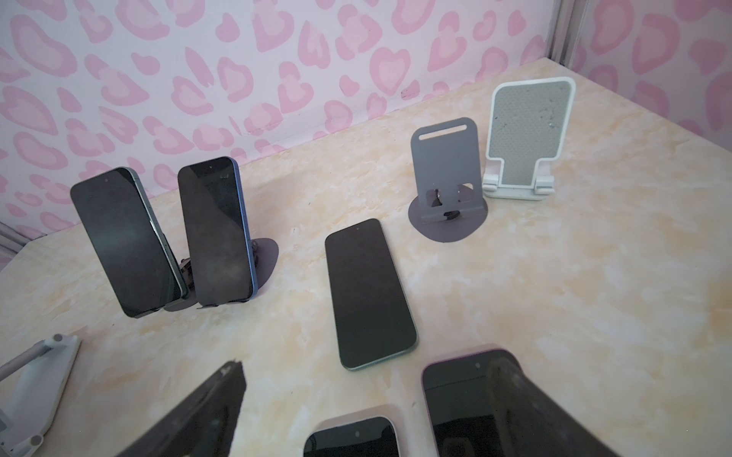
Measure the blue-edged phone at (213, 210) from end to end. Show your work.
True span ≈ 14.5 cm
Opposite edges: (205, 161), (229, 301)
Span in pixels = √((229 − 205)² + (301 − 161)²) = 142 px
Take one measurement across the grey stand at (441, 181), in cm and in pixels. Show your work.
True span ≈ 5.8 cm
Opposite edges: (416, 185), (480, 176)
Span in pixels = √((480 − 416)² + (185 − 176)²) = 65 px
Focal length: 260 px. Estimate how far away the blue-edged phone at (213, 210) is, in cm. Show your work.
Depth = focal length × true span ÷ span in pixels = 260 × 14.5 ÷ 142 = 26.5 cm
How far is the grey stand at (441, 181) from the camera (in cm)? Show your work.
Depth = focal length × true span ÷ span in pixels = 260 × 5.8 ÷ 65 = 23.2 cm
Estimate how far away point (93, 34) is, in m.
0.38
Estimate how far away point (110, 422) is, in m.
0.25
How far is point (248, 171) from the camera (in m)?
0.48
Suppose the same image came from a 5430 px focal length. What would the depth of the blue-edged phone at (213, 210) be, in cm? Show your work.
Depth = focal length × true span ÷ span in pixels = 5430 × 14.5 ÷ 142 = 554.5 cm
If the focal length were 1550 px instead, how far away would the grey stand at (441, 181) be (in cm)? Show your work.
Depth = focal length × true span ÷ span in pixels = 1550 × 5.8 ÷ 65 = 138.3 cm
